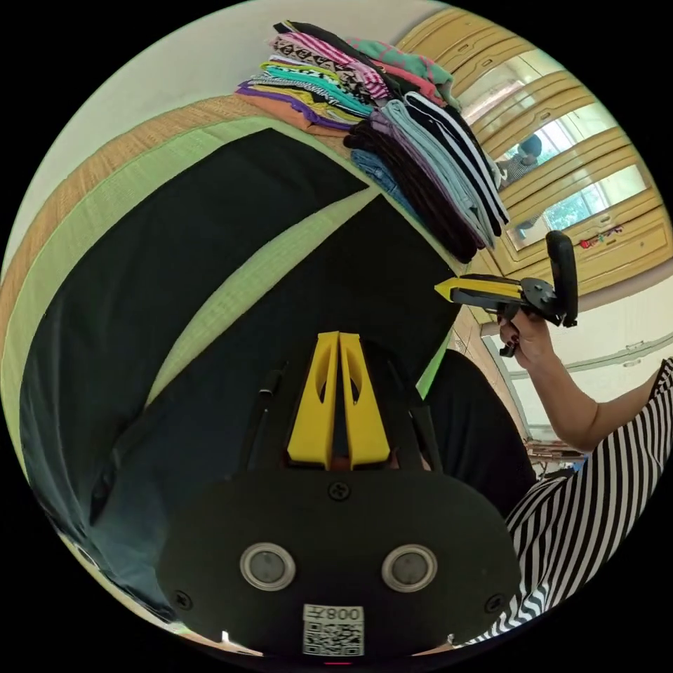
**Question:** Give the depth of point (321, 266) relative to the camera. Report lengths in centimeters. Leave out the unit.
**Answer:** 29

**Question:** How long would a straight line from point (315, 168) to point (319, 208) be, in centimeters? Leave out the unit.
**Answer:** 14

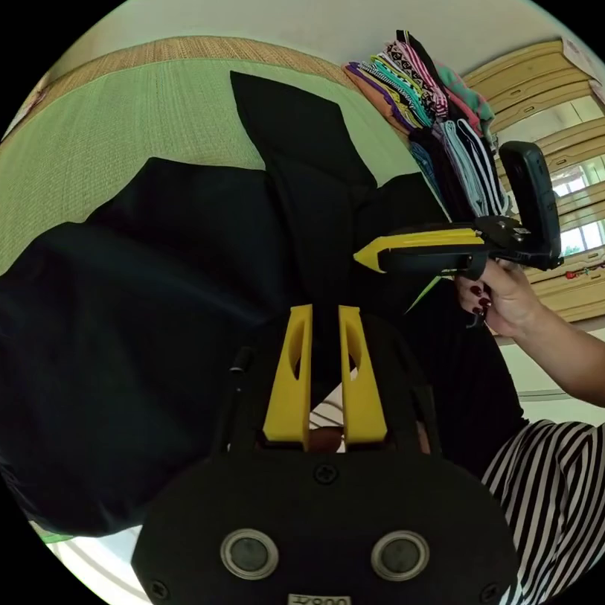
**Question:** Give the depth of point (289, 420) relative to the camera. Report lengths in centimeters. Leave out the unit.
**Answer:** 6

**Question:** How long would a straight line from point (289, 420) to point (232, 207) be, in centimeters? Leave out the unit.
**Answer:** 22

